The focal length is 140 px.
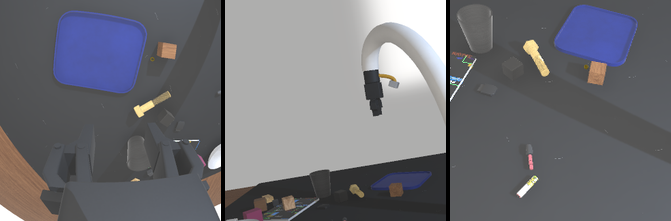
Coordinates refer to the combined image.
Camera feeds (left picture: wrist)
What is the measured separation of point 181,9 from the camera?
272 mm

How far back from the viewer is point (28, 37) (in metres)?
0.304

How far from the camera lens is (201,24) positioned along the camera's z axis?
0.943ft

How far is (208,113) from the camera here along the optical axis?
1.381 feet

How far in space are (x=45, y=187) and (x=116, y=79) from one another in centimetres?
234.1

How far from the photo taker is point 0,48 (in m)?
0.308

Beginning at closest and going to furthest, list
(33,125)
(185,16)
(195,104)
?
(185,16) < (195,104) < (33,125)

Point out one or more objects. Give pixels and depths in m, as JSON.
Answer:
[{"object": "cup", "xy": [136, 149], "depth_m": 0.390}, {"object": "bolt", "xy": [150, 104], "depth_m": 0.377}, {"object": "cube", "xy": [149, 172], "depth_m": 0.534}, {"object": "tray", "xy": [98, 50], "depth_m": 0.329}, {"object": "block", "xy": [166, 50], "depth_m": 0.297}]

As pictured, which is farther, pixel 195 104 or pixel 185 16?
pixel 195 104

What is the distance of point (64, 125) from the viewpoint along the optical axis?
0.437 metres

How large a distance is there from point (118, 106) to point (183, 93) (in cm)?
19.8

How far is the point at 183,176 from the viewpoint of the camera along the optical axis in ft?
0.146

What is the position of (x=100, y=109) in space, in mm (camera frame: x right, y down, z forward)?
(-29, -4, 410)

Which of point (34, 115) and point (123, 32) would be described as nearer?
point (123, 32)

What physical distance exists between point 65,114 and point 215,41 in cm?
50.0

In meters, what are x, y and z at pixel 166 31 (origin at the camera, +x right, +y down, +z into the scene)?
(0.139, -0.197, 0.305)

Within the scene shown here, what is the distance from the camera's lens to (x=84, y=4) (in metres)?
0.274

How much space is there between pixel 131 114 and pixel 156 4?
309mm
